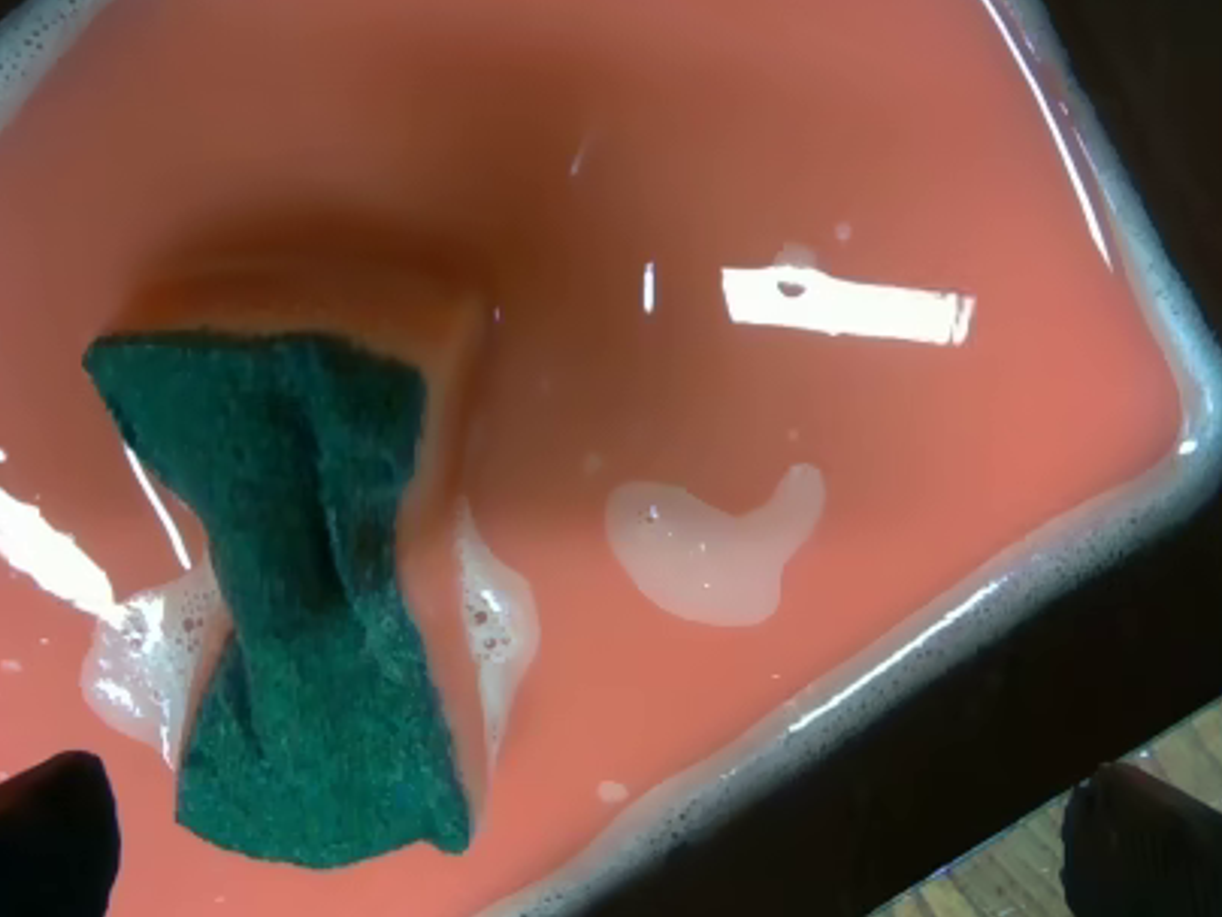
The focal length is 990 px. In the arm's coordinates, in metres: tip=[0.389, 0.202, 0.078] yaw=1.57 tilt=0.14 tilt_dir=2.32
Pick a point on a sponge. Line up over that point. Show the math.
Sponge: pixel (276, 376)
Spot straight below the gripper: (541, 503)
Gap right in the image ≈ -0.036 m
Gap up in the image ≈ 0.030 m
Image right, in the arm's axes = (cos(yaw), sin(yaw)) = (cos(1.57), sin(1.57)) = (0.001, 1.000)
Image up, in the arm's axes = (-sin(yaw), cos(yaw)) = (-1.000, 0.001)
Move = gap right · image right + gap up · image up = -0.036 · (0.001, 1.000) + 0.030 · (-1.000, 0.001) = (-0.030, -0.036) m
New position = tip + move = (0.389, 0.202) + (-0.030, -0.036) = (0.359, 0.166) m
Length of the move = √((-0.030)² + (-0.036)²) = 0.047 m
Lined up before the move (within 0.02 m)? 0.047 ≥ 0.02, so no
